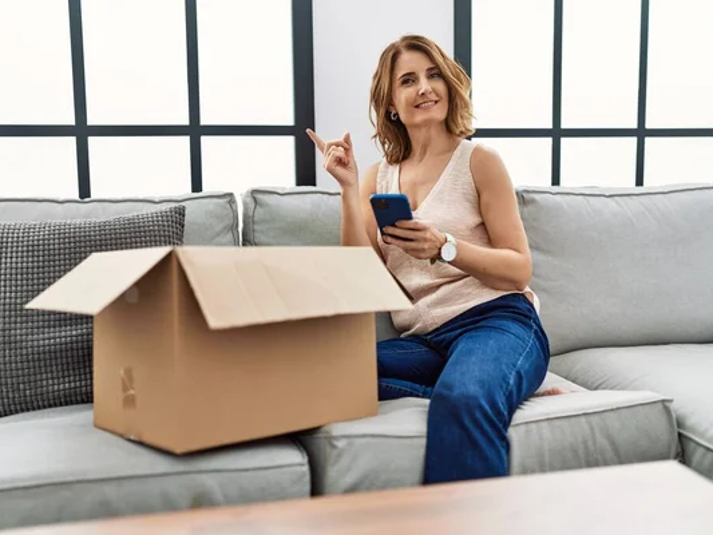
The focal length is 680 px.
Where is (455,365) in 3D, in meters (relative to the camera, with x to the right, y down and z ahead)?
(0.18, 0.18, 1.23)

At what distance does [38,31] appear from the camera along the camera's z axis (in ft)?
6.81

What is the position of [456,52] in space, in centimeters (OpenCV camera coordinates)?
(34, -73, 230)

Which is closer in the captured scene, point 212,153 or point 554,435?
point 554,435

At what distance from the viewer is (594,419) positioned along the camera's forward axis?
1.21m

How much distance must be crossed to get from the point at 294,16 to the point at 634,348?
1426 mm

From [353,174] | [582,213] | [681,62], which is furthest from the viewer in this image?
[681,62]

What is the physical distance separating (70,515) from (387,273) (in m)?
0.60

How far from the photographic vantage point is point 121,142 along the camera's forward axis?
2193 mm

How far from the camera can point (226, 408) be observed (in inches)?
38.7

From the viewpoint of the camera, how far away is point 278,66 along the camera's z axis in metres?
2.28

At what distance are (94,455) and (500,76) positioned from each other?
1997 millimetres

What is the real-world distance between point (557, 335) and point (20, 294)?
50.3 inches

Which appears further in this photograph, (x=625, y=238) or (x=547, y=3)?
(x=547, y=3)

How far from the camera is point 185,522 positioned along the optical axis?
2.21ft

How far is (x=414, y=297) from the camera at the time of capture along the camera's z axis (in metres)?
1.57

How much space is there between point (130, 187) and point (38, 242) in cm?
90

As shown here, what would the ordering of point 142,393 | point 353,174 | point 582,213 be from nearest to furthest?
point 142,393, point 353,174, point 582,213

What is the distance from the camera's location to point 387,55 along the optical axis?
167 cm

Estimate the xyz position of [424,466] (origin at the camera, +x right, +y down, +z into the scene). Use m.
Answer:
(0.11, 0.32, 1.10)

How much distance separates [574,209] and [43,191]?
1.63 metres

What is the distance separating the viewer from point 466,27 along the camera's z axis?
2282 mm
